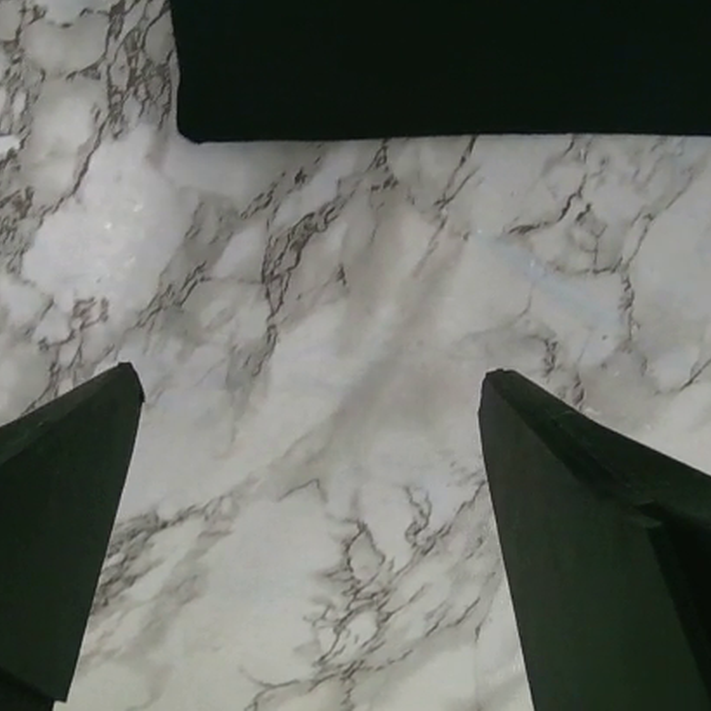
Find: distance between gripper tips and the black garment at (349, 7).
Approx. 11.2 cm.
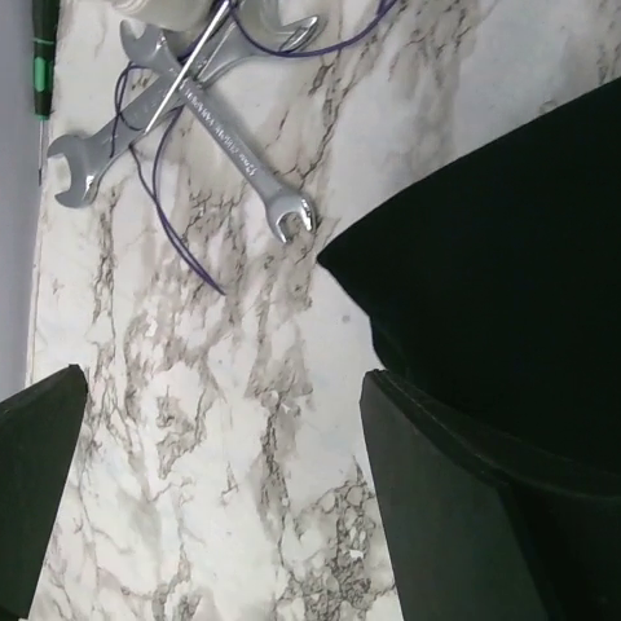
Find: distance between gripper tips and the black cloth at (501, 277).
Approx. 10.3 cm.
